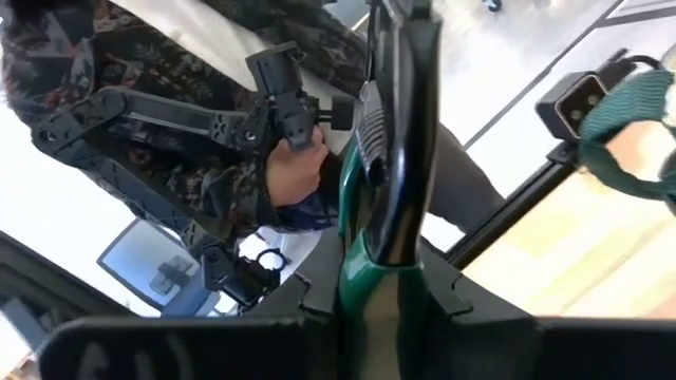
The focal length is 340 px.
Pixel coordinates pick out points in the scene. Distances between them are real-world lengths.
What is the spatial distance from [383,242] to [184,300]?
2.649 metres

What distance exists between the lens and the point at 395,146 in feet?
0.188

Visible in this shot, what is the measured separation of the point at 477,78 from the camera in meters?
2.678

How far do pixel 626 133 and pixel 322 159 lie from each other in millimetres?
420

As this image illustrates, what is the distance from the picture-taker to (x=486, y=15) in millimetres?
3434

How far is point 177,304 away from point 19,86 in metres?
2.212

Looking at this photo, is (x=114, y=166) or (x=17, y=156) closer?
(x=114, y=166)

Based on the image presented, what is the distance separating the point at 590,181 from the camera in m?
0.283

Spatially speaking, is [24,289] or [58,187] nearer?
[24,289]

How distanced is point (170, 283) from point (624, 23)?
322.2 centimetres

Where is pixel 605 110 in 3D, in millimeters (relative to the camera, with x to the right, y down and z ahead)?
(92, -26, 116)

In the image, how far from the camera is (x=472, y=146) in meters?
2.097

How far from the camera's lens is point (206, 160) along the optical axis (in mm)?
568

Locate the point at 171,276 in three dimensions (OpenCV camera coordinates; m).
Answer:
(-1.198, 0.640, 2.482)

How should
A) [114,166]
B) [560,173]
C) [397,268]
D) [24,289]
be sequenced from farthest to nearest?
[114,166]
[560,173]
[24,289]
[397,268]

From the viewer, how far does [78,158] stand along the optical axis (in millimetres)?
463

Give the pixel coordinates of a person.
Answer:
[190,63]

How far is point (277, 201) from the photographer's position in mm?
596
